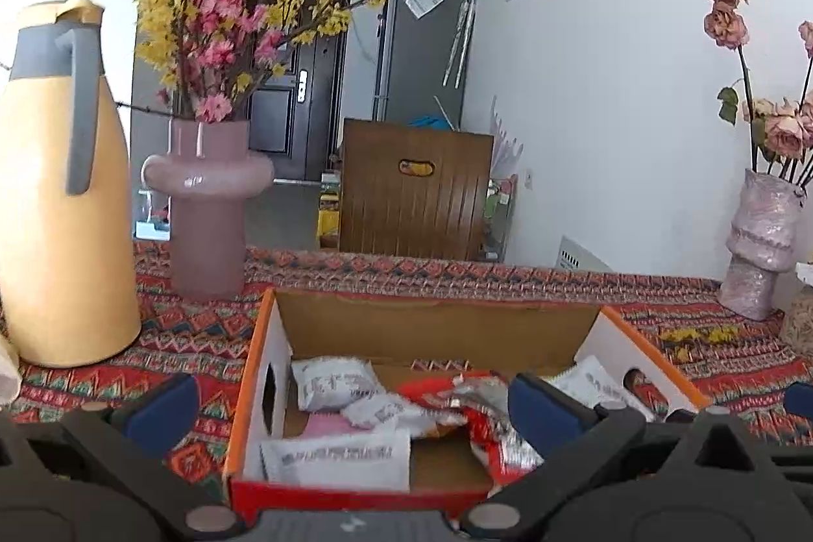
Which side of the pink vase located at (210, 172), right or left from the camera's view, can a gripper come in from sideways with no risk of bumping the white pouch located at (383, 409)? left
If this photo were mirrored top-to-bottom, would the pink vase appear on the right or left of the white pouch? left
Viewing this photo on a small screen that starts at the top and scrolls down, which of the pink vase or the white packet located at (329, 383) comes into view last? the white packet
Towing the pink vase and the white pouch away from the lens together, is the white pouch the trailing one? yes
